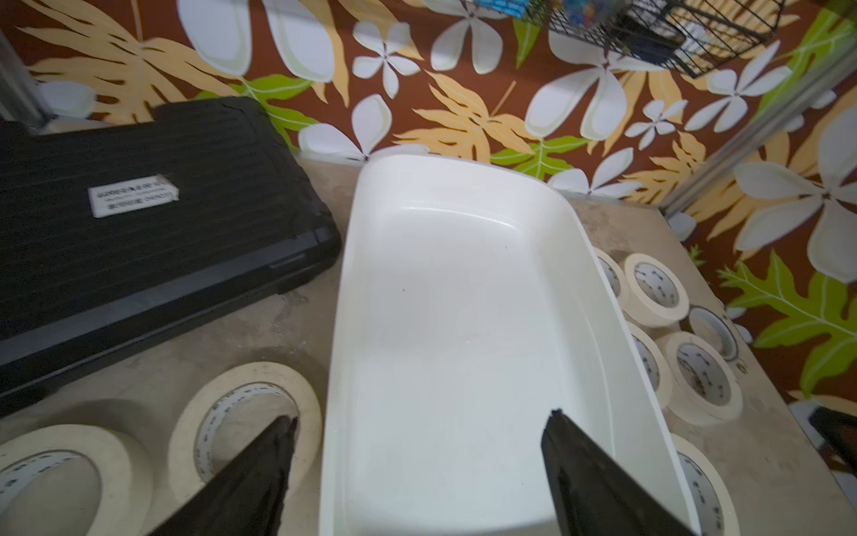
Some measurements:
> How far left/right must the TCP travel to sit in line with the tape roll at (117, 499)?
Left by 8.8 in.
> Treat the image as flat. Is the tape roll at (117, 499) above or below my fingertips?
Below.
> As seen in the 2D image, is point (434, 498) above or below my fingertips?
Below.
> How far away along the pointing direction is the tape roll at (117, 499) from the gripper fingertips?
2.3 in.
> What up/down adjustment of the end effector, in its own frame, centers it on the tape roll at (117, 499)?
Down by 6.1 in.
